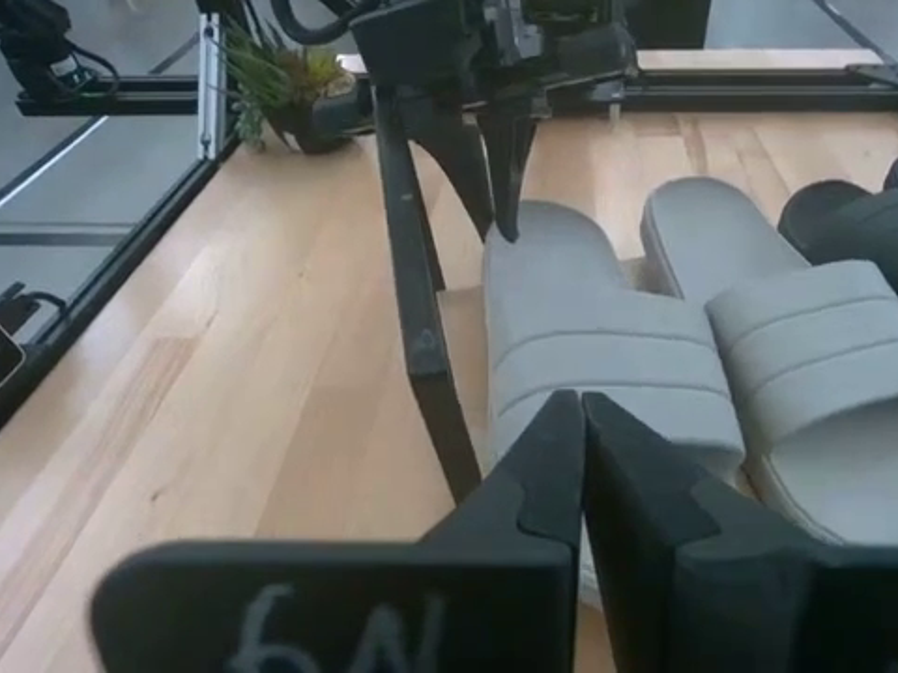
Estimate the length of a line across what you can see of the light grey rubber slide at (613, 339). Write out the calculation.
Real size ≈ 10.3 cm
Edges: (486, 327), (715, 349)
Size in the image = √((715 - 486)² + (349 - 327)²) = 230 px
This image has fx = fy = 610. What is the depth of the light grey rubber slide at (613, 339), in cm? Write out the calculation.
Distance = focal length × real size / size in the image = 610 × 10.3 / 230 = 27.3 cm
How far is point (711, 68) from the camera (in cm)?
71.2
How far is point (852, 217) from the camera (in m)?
0.343
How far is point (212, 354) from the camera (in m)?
0.412
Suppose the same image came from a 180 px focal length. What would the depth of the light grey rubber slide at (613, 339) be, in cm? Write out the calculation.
Distance = focal length × real size / size in the image = 180 × 10.3 / 230 = 8.1 cm
